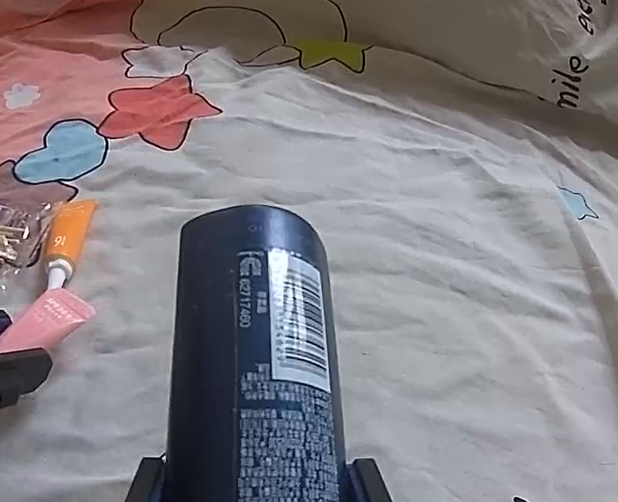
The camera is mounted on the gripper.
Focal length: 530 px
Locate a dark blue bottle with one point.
[255, 442]
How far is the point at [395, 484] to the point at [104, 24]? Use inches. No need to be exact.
17
